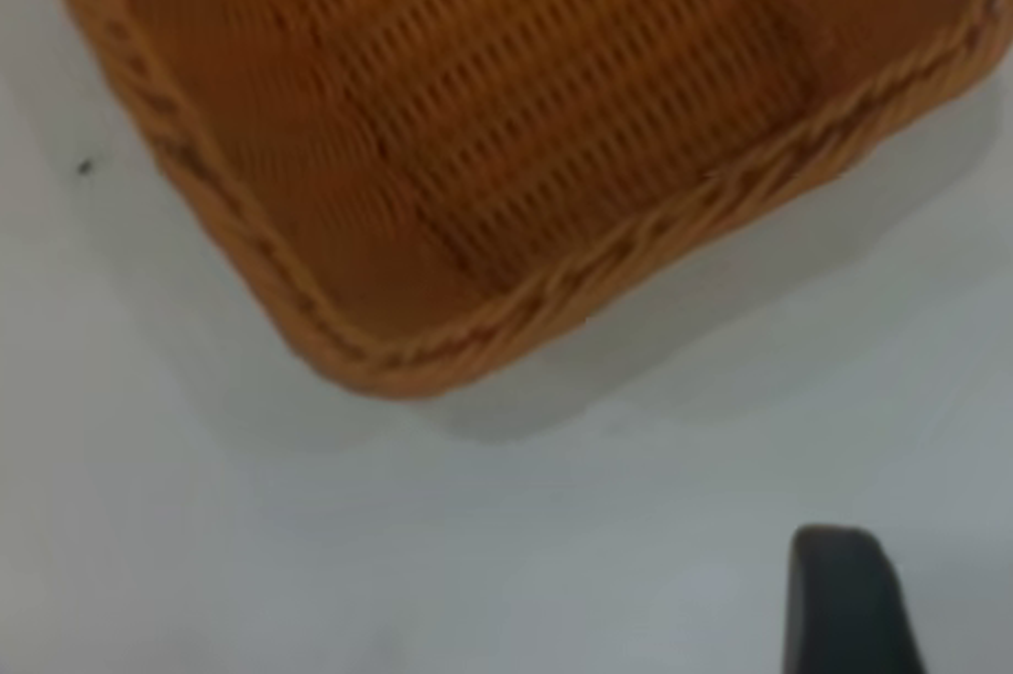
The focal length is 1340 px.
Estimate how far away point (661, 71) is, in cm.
40.2
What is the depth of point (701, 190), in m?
0.30
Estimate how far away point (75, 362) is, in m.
0.41
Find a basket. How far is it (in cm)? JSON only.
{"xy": [470, 34], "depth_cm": 41.1}
